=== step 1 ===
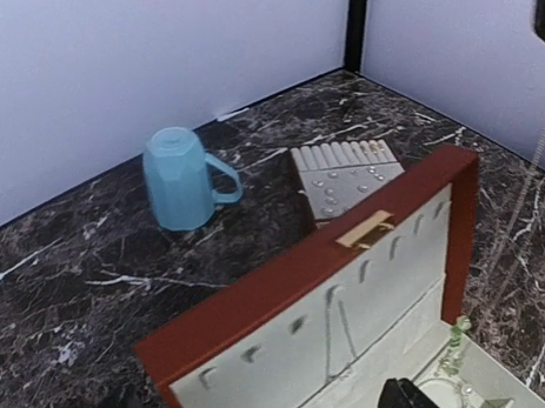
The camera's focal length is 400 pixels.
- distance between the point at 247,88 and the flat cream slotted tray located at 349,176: 11.8 inches
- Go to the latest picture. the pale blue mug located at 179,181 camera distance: 17.4 inches
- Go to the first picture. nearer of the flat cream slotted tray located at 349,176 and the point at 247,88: the flat cream slotted tray located at 349,176
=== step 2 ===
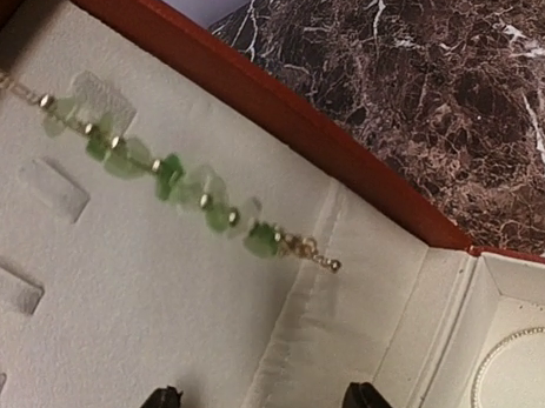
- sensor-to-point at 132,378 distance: 3.8 inches
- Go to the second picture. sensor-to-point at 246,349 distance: 4.6 inches
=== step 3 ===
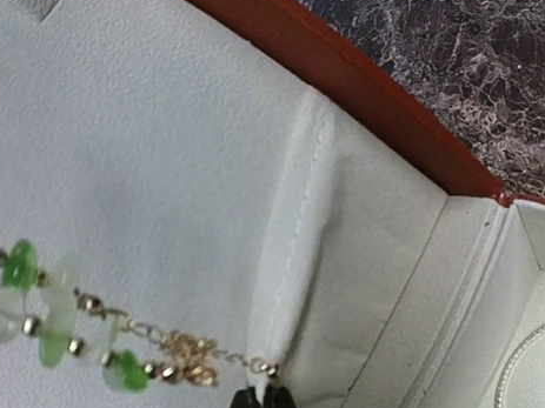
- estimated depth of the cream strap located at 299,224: 3.9 inches
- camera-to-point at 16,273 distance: 3.2 inches
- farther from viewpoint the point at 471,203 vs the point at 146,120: the point at 471,203
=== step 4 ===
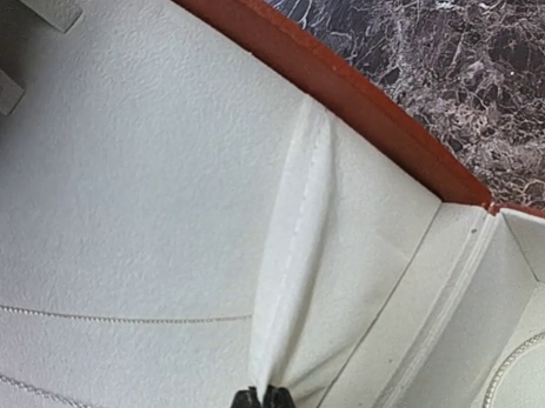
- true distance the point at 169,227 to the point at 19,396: 2.9 inches
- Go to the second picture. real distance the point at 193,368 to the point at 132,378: 0.7 inches
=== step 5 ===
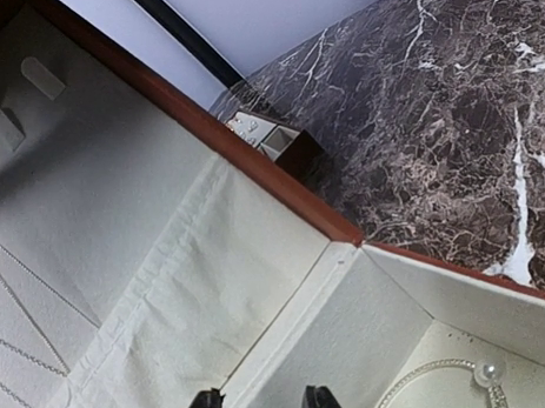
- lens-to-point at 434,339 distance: 5.7 inches
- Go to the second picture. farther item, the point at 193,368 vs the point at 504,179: the point at 504,179
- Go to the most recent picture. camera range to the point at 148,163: 5.5 inches
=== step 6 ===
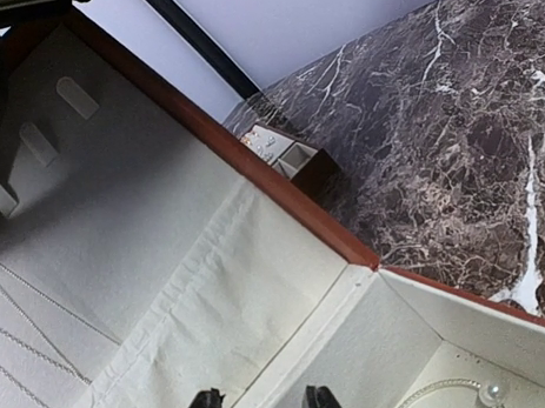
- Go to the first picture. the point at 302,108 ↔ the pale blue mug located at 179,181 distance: 13.3 inches
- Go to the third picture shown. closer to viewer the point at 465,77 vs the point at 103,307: the point at 103,307
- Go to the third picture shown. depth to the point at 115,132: 3.4 inches
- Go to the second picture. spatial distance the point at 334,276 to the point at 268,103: 2.4 inches
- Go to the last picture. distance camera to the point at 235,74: 33.1 inches
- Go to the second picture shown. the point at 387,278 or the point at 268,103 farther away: the point at 387,278
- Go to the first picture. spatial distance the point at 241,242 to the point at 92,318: 7.7 inches
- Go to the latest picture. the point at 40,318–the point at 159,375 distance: 2.0 inches
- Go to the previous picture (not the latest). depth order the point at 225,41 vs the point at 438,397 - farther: the point at 225,41
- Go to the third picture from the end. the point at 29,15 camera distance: 3.1 inches
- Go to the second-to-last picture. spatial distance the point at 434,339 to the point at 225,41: 30.2 inches
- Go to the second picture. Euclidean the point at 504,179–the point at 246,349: 6.7 inches
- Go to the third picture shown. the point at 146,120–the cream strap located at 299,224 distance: 1.7 inches
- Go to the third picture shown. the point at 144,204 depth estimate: 3.5 inches
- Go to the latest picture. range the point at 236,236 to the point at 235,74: 29.6 inches
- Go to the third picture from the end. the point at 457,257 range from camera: 4.1 inches
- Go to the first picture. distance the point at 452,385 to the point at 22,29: 24.8 inches
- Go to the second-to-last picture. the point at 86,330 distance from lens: 5.3 inches
